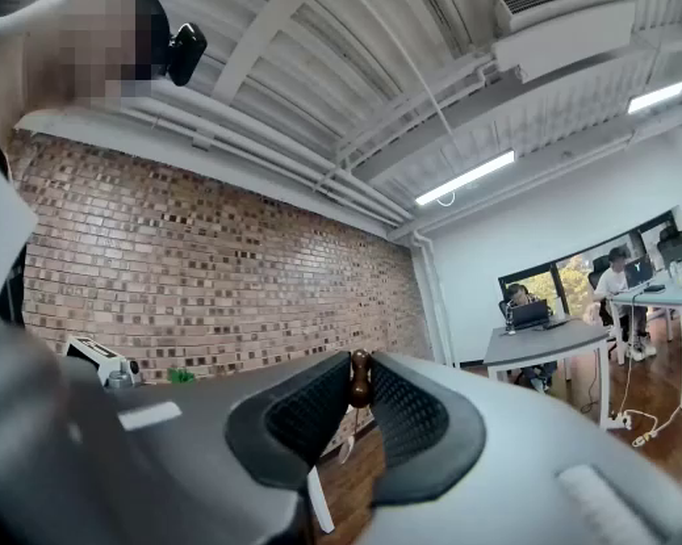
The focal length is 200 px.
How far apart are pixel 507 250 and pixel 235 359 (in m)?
3.501

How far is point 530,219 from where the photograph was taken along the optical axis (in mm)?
2111

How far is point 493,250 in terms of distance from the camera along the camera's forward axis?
8.238 feet

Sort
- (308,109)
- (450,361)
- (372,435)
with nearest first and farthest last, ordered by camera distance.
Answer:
(308,109) → (372,435) → (450,361)

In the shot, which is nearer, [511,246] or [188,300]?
[188,300]

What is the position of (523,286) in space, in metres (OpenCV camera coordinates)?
(2.066, 0.203, 1.720)

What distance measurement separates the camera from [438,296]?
298.3cm

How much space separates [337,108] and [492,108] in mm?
1380

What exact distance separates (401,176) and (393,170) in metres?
0.670

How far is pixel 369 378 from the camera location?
10.6 centimetres

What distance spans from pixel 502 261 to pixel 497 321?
0.904 m

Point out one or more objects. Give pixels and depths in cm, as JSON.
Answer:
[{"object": "spoon", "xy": [358, 378], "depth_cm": 10.6}]

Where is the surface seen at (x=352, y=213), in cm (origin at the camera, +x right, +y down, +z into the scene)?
(15.3, -79.9, 259.0)

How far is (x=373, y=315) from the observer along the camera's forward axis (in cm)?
230.2

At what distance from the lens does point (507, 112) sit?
41.49 inches

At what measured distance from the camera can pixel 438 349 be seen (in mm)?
3107

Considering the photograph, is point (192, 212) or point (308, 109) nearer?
point (192, 212)

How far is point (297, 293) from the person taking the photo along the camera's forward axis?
5.500 feet
